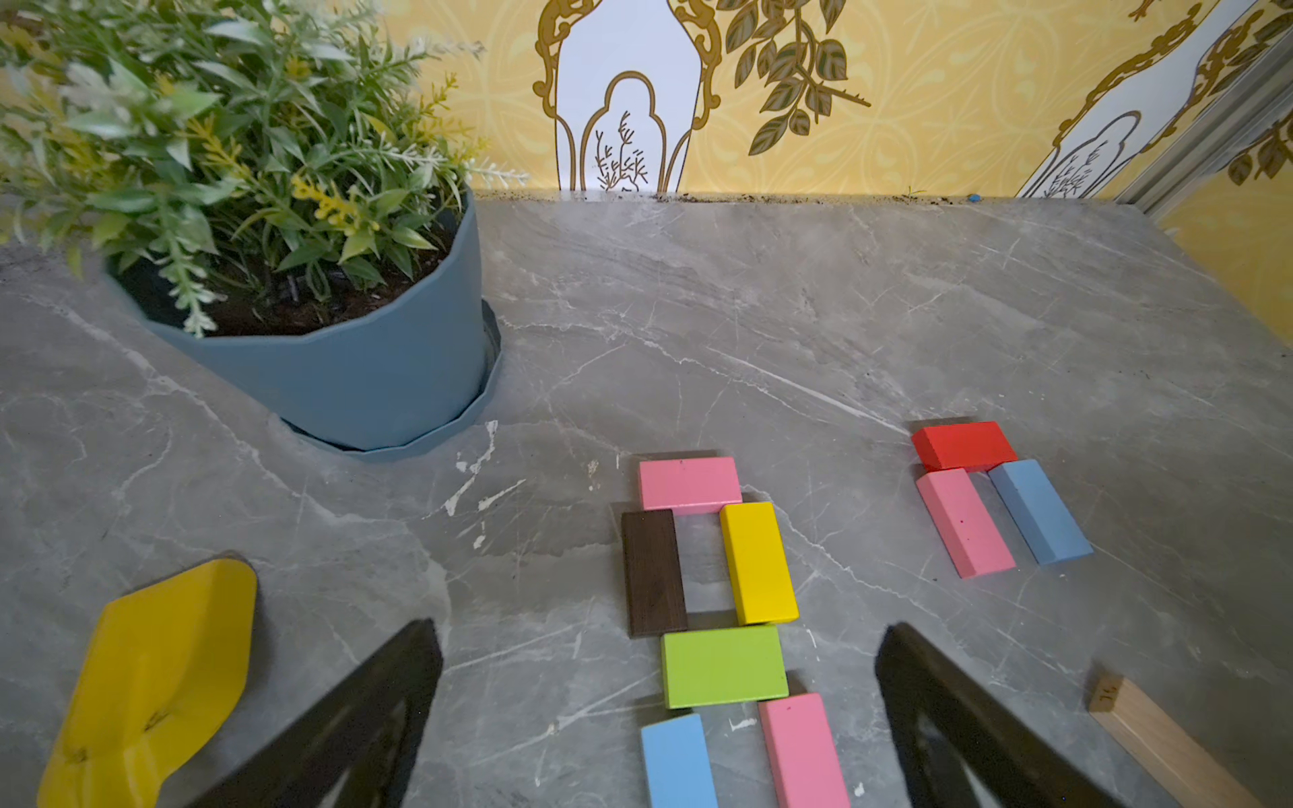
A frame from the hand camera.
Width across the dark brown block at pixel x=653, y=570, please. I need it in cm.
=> 2.9 cm
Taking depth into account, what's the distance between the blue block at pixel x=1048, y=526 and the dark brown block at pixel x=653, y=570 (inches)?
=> 9.8 in
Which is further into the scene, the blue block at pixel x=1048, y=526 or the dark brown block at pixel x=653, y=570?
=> the blue block
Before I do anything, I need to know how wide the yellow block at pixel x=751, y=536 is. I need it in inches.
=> 1.3 in
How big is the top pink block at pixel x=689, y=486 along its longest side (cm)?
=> 6.0 cm
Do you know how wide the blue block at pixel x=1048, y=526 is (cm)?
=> 3.1 cm
